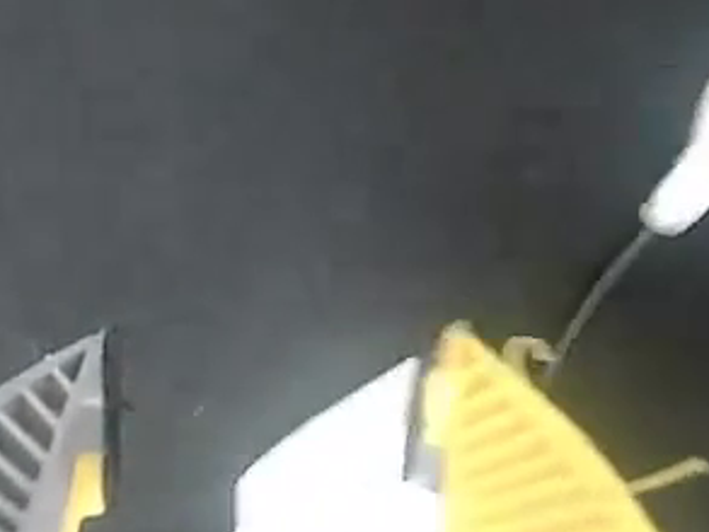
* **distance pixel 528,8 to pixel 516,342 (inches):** 2.5
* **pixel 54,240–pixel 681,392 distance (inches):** 4.9
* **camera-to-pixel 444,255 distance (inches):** 8.1
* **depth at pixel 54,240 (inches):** 7.6
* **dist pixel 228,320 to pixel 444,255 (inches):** 1.6
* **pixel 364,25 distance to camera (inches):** 7.2
